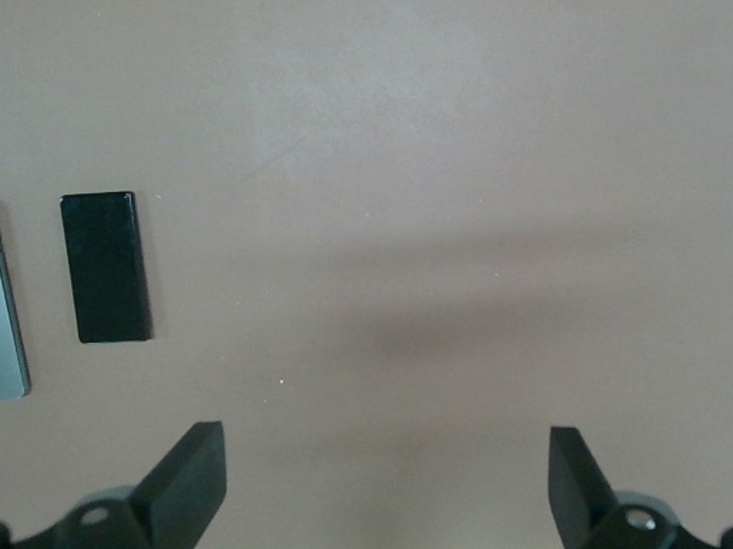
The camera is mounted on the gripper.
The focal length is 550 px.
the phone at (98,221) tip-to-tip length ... 0.155m
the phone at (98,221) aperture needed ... 0.075m
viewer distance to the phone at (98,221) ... 0.557m
